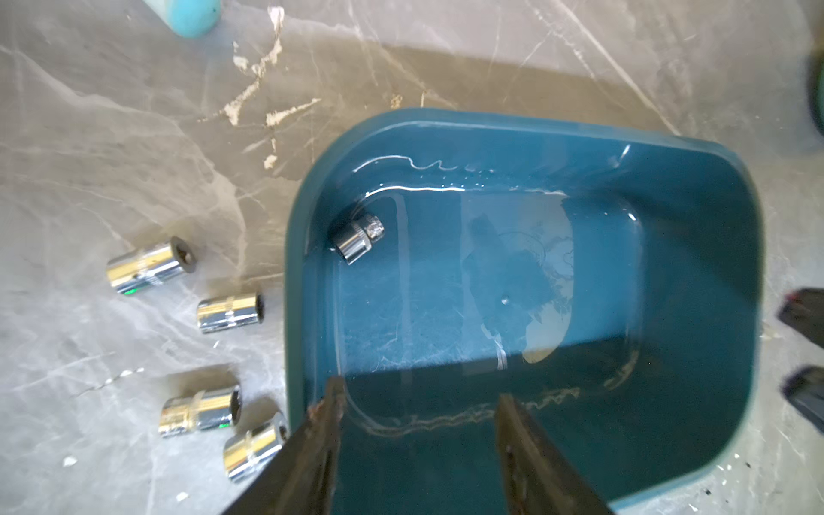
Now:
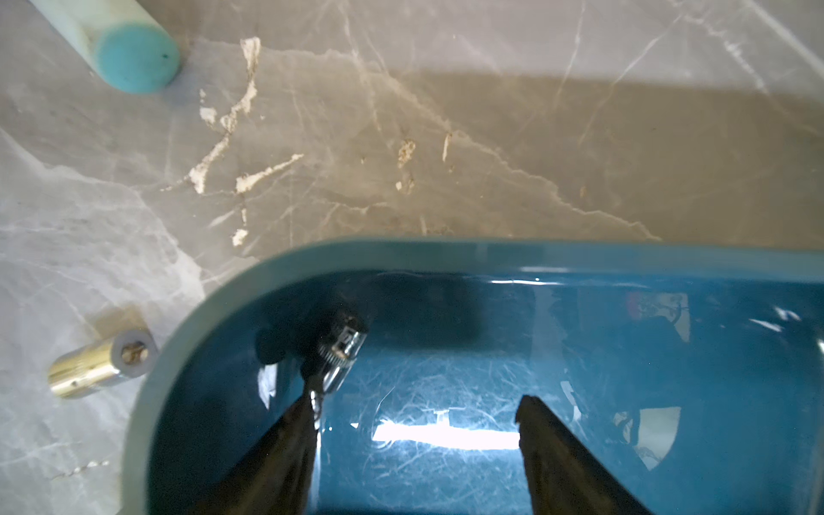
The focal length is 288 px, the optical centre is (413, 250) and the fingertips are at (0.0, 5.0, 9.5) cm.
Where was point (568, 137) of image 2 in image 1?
[497, 99]
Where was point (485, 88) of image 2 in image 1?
[445, 63]
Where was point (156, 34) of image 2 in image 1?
out of view
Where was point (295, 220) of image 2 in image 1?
[315, 148]
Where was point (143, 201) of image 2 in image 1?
[180, 130]
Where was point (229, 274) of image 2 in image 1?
[261, 191]
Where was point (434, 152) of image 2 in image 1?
[415, 103]
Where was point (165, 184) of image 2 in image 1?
[201, 116]
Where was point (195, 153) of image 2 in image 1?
[229, 92]
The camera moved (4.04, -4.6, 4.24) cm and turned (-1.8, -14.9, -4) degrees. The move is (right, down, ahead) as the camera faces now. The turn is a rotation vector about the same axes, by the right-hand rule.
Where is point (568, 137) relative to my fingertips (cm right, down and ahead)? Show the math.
Same point in image 1: (497, 99)
Lens distortion: small, but non-square pixels can throw off triangulation
Estimated depth ~ 11.3 cm
Right of the camera ~ 6.1 cm
Down from the camera ~ -4.1 cm
Offset = (right, down, depth) - fingertips = (6.1, -4.1, 11.3) - (0.0, 5.0, 9.5) = (6.1, -9.1, 1.8) cm
Between the fingers? no
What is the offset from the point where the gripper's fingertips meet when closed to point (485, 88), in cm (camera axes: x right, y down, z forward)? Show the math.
Same point in image 1: (445, 63)
Lens distortion: small
Corrected for the turn = (445, 63) rotated by (1.8, 14.9, 4) degrees = (542, 41)
Shift in x = 542 - 485 = 57 px
Pixels from centre = 542 - 413 = 129 px
Depth = (focal length * move right - pixels from centre * move ahead) / shift = (288 * 4.04 - 129 * 4.24) / 57 = (1163.52 - 546.96) / 57 = 616.56 / 57 = 10.8 cm
Right of the camera ~ 2.7 cm
Down from the camera ~ -5.7 cm
Offset = (right, down, depth) - fingertips = (2.7, -5.7, 10.8) - (0.0, 5.0, 9.5) = (2.7, -10.7, 1.3) cm
Between the fingers? no
